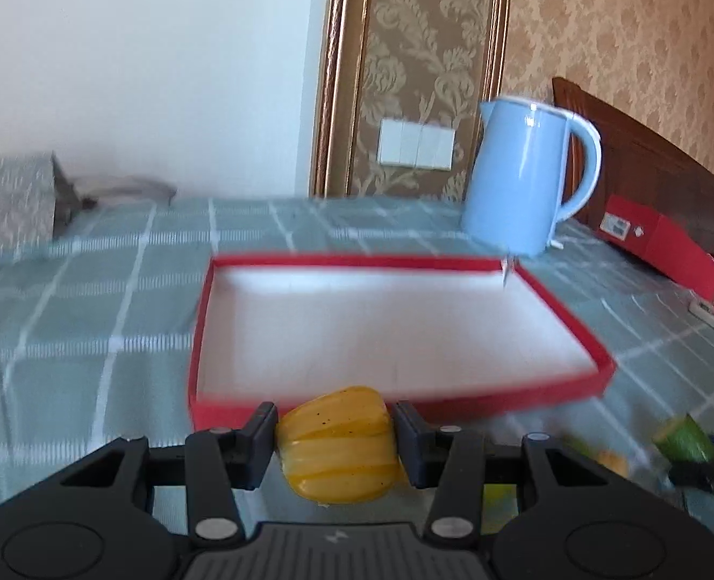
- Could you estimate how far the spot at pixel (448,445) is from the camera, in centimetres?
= 10.1
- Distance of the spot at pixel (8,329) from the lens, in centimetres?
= 25.2
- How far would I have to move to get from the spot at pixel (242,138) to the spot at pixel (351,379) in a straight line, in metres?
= 0.621
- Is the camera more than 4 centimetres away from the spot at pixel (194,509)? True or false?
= True
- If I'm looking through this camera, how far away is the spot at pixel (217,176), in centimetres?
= 74.3
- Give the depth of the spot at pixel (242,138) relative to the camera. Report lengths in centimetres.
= 72.8
